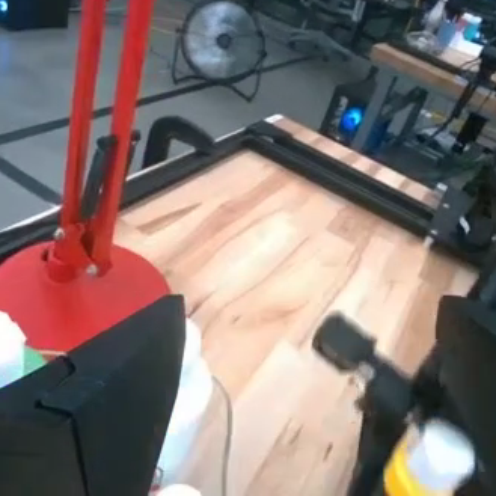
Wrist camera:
What is the depth gap between the gripper fingertips and the yellow paint bottle at 430,468, along the approach direction only? Report lengths in mm. Roughly is fine.
=> 90 millimetres
From the wrist camera, does the yellow paint bottle at 430,468 show up left or right of the gripper?
=> right
